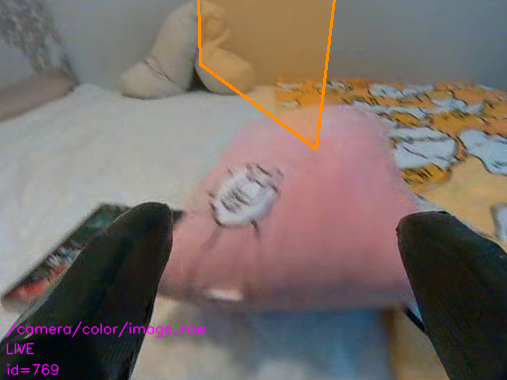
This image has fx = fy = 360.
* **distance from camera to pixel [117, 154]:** 76.6 cm
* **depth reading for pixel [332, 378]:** 32.7 cm
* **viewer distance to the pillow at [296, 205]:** 29.0 cm
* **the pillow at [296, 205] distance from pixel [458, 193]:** 38.2 cm
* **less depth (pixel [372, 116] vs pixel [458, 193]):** pixel [372, 116]
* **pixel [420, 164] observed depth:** 66.8 cm
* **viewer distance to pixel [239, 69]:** 121.3 cm
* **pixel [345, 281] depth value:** 25.9 cm
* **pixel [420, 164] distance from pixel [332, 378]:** 47.1 cm
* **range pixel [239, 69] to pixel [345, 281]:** 106.9 cm
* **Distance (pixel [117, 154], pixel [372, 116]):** 54.1 cm
